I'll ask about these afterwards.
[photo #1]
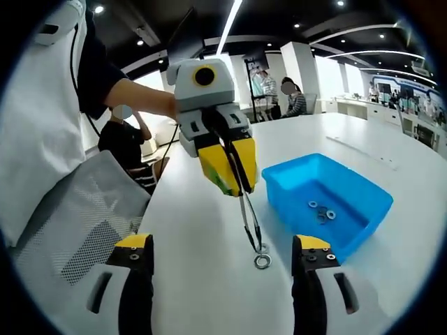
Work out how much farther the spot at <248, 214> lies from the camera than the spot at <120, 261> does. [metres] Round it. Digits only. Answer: 0.13
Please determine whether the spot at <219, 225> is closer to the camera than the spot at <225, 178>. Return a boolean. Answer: False
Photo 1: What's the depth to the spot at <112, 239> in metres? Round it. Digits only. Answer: 0.19
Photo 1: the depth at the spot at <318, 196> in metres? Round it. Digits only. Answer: 0.20
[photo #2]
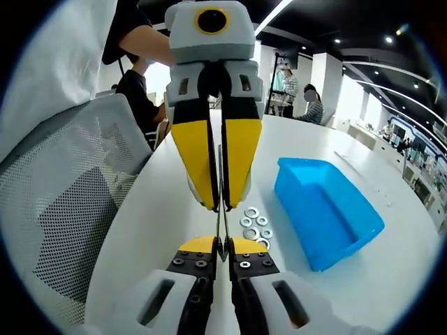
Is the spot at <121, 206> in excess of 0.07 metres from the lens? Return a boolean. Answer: True
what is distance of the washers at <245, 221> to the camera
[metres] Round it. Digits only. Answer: 0.17
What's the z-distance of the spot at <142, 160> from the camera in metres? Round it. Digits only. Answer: 0.28
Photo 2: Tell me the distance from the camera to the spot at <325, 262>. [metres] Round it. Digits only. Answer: 0.10
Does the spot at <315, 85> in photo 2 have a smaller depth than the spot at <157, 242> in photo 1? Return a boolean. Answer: False
